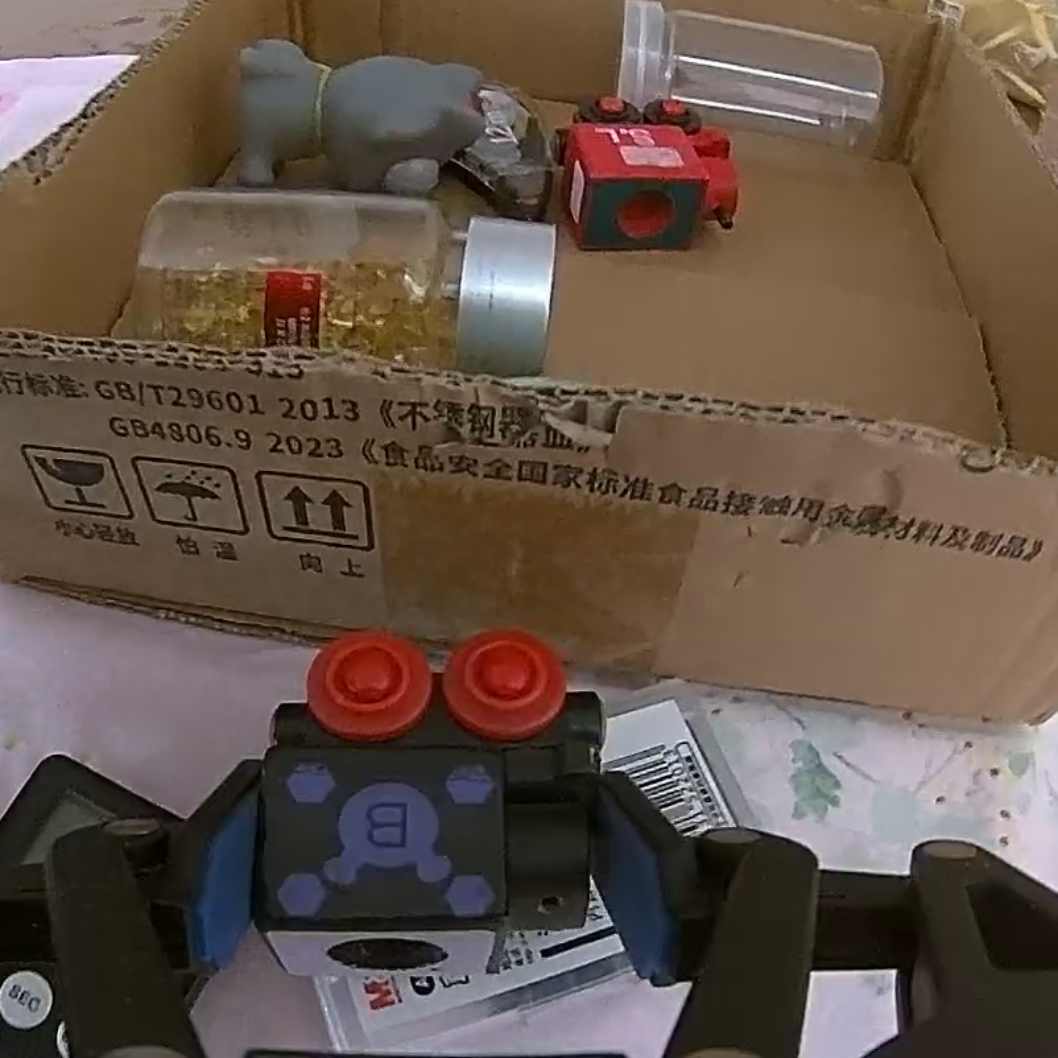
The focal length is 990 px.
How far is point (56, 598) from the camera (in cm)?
21.2
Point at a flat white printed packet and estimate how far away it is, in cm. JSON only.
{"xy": [575, 976], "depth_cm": 15.8}
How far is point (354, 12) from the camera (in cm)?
32.1
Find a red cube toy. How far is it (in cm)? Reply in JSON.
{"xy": [635, 185], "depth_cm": 25.4}
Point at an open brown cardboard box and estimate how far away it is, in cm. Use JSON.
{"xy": [734, 501], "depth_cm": 15.1}
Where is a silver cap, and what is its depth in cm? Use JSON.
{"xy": [507, 298], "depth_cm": 19.8}
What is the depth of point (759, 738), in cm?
19.4
